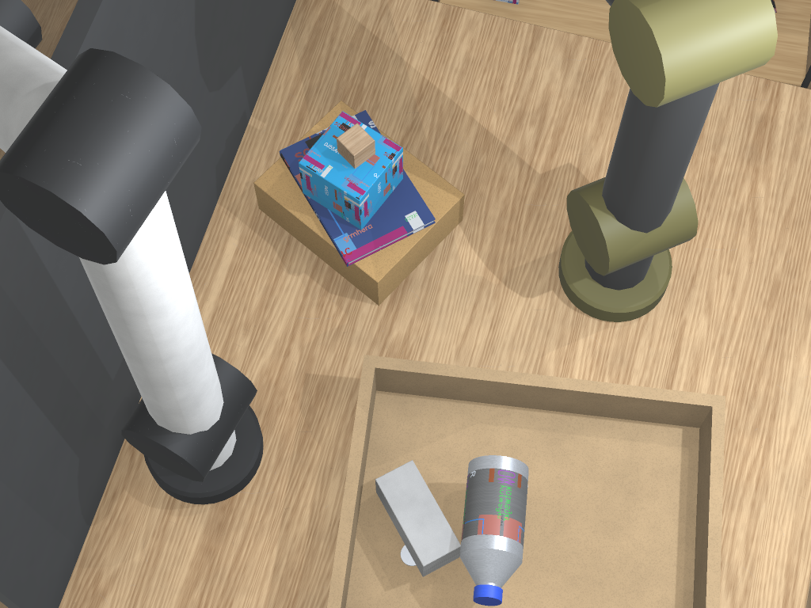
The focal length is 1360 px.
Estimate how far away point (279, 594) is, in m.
1.474
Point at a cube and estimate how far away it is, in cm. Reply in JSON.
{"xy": [356, 146], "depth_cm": 150.1}
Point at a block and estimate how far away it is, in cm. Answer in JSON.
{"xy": [417, 518], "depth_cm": 145.3}
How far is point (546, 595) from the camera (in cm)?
147.1
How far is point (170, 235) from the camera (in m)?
1.026
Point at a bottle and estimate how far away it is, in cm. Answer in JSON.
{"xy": [493, 524], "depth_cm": 141.1}
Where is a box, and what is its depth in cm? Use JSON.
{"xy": [347, 181], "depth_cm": 151.7}
